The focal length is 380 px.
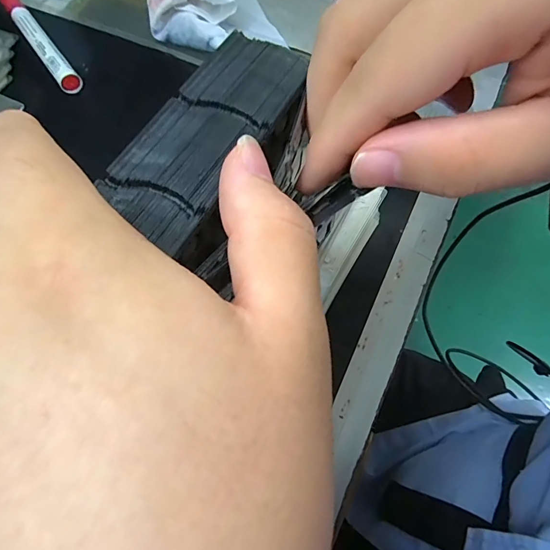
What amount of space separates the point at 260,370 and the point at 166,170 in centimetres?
7.1

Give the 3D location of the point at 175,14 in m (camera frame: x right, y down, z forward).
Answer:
(-0.084, -0.220, 0.316)

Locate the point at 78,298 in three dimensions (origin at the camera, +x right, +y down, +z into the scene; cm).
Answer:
(-3.3, 0.4, 6.4)

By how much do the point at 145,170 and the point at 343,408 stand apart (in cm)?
17.4

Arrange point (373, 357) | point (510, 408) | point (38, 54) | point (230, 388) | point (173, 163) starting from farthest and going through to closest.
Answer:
point (510, 408) > point (38, 54) > point (373, 357) > point (173, 163) > point (230, 388)

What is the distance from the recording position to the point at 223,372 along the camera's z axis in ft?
0.21

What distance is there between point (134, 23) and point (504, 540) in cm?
47.3

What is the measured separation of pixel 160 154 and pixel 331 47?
0.193 feet

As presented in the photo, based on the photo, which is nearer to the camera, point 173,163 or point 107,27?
point 173,163

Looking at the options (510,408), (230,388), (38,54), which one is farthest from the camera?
(510,408)

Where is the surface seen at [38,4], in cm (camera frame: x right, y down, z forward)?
(-21.7, -24.9, 34.6)

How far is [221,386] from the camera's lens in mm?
63

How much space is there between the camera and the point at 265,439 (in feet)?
0.21

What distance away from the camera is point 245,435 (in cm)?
6.2

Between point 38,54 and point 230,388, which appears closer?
point 230,388

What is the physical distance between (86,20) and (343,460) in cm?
40.9

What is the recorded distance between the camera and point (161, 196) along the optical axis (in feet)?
0.36

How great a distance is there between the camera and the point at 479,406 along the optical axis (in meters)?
0.40

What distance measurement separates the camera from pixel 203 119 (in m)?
0.12

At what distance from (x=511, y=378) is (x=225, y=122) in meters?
0.55

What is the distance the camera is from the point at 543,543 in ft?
0.65

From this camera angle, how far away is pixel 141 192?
109mm

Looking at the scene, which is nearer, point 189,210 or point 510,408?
point 189,210
